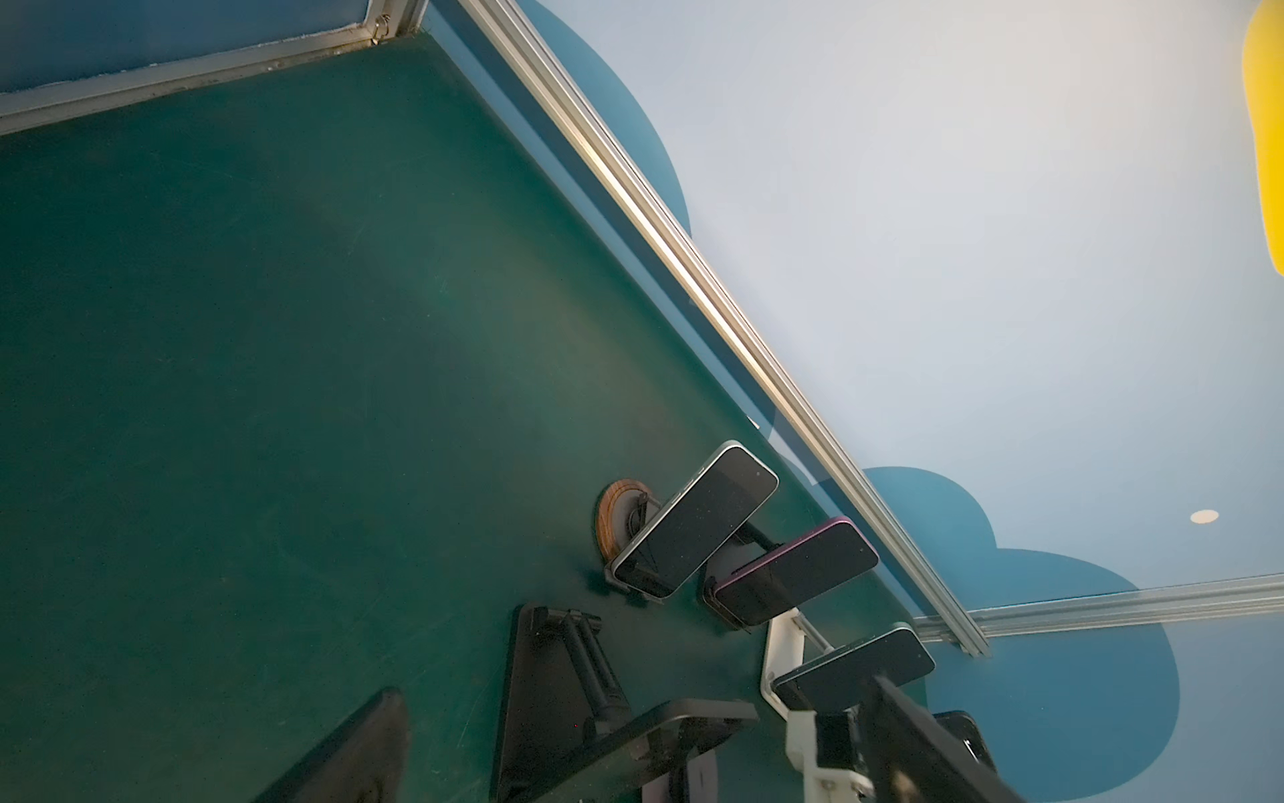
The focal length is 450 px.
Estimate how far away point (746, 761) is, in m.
0.411
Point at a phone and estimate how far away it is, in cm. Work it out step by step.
Position in the image: (733, 483)
Edges: (633, 588), (757, 458)
Size in pixels = sqrt((757 - 633)^2 + (588 - 458)^2) = 180 px
True size: about 14.3 cm
Distance from the camera = focal length * true size / size in pixels = 450 * 14.3 / 180 = 35.8 cm
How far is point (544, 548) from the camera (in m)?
0.342
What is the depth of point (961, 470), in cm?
61.2
